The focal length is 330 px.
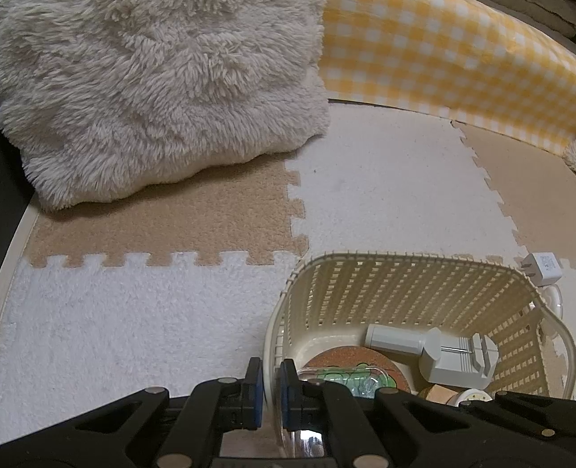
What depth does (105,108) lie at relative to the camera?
243 millimetres

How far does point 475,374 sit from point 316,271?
0.142 meters

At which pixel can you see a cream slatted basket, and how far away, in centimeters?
(407,283), 21.3 centimeters

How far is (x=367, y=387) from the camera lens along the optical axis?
0.216 metres

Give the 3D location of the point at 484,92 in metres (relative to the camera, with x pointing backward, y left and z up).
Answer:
(-0.447, -0.323, 0.248)

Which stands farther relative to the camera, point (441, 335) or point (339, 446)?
point (441, 335)

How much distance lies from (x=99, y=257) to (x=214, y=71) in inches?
7.93

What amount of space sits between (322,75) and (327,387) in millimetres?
456

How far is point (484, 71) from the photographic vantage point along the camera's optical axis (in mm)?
405

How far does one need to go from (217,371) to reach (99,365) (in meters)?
0.099

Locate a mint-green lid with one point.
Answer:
(345, 378)

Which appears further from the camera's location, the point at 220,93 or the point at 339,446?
the point at 220,93

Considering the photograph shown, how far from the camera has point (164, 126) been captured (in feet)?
0.893

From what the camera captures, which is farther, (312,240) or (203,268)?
(312,240)

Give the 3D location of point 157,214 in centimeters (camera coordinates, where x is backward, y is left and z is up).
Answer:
(-32.1, 13.2, 2.3)

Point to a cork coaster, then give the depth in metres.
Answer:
[340,356], 0.237 metres

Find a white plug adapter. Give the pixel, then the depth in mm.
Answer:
[543, 268], 296 mm

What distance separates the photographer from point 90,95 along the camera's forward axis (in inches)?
9.00

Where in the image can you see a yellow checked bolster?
(452, 51)

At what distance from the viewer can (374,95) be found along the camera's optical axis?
477 millimetres

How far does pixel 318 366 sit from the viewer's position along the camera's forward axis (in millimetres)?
230

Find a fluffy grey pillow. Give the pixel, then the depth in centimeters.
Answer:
(149, 83), 24.0 centimeters

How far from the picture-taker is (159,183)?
0.331m
